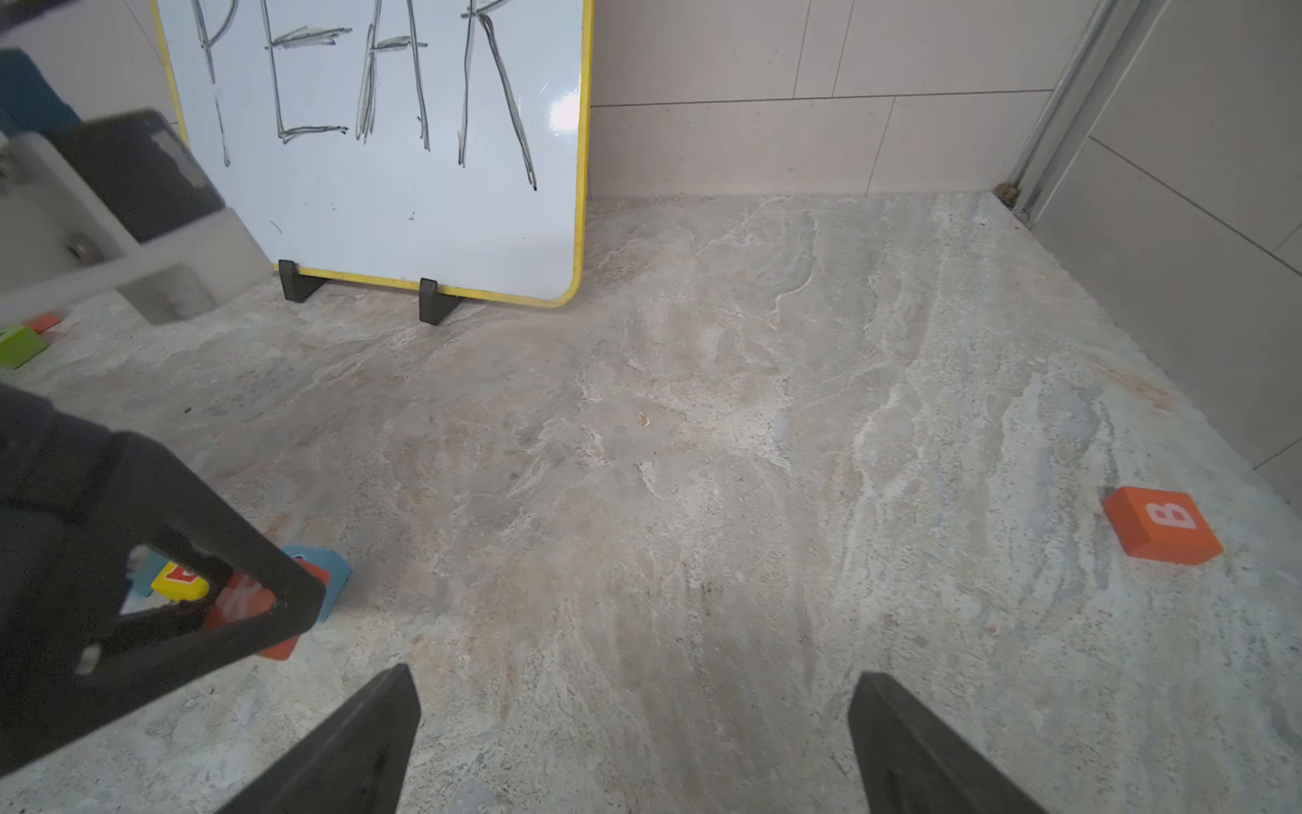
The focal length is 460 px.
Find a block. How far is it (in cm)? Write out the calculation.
Pixel: (1159, 524)
Opposite edges: (1159, 560), (1168, 491)
Size in the image = sqrt((1168 - 1159)**2 + (560 - 491)**2) = 70 px
Actual size ~ 3.5 cm
Distance = focal length * actual size / size in the image = 460 * 3.5 / 70 = 23.0 cm
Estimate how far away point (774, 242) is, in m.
0.428
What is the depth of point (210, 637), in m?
0.130
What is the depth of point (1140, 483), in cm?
25.3
